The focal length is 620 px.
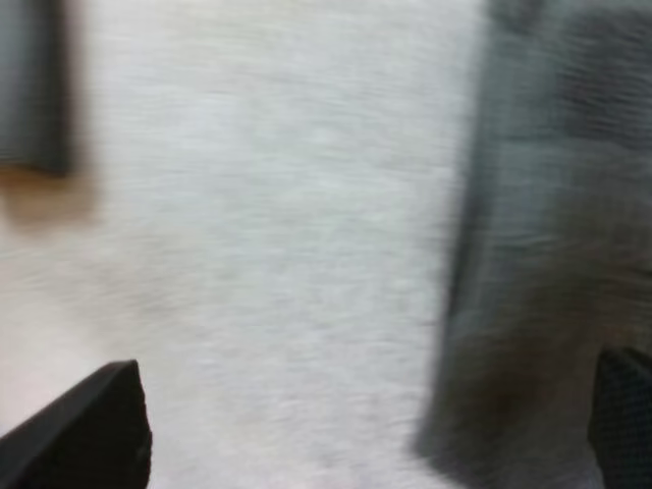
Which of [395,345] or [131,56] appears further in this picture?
[131,56]

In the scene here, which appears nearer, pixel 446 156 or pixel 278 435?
pixel 446 156

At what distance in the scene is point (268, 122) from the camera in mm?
237

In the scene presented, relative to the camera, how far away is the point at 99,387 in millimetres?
91

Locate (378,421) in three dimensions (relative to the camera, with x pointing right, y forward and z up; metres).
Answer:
(0.016, 0.223, -0.060)

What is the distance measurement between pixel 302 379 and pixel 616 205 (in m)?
0.135

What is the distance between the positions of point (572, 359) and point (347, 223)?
86 mm

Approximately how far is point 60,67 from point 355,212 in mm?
198

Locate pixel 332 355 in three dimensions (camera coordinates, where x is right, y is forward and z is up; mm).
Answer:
(0, 233, -38)

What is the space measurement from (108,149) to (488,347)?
217 millimetres

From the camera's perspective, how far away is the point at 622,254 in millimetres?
162

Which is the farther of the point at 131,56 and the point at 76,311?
the point at 76,311

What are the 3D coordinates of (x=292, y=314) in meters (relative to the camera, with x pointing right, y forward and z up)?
(-0.016, 0.244, -0.024)

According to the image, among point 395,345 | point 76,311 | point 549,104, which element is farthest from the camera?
point 76,311

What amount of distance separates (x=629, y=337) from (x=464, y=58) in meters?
0.090

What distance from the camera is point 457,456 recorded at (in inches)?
7.99

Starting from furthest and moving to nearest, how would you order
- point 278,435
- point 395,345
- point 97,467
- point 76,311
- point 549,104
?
point 76,311 > point 278,435 > point 395,345 > point 549,104 > point 97,467

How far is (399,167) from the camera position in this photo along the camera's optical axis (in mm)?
202

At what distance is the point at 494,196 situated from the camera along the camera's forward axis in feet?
0.597

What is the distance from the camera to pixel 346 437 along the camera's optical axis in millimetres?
234

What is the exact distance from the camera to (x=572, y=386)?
175 mm

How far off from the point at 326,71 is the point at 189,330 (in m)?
0.139

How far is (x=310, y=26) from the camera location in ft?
0.709
